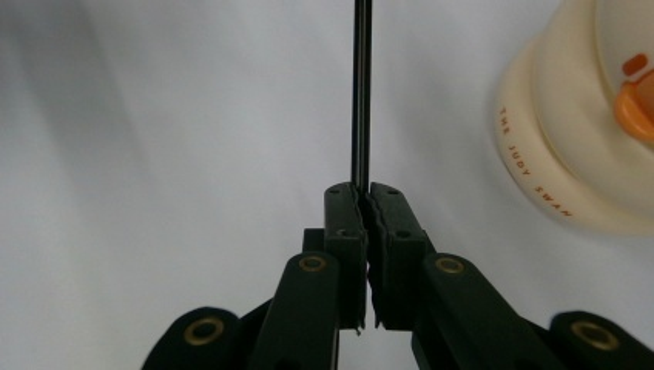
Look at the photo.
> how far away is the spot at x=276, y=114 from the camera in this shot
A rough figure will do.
~7 inches
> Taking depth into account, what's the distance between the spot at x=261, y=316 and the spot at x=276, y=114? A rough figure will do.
~5 inches
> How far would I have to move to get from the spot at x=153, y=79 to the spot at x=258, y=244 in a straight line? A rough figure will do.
~4 inches
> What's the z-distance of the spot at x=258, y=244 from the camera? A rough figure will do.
~6 inches
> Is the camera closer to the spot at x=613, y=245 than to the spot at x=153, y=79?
yes
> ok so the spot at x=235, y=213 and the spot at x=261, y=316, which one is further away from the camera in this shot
the spot at x=235, y=213
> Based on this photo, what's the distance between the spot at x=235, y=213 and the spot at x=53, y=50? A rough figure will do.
~6 inches
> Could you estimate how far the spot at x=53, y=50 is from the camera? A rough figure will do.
~7 inches
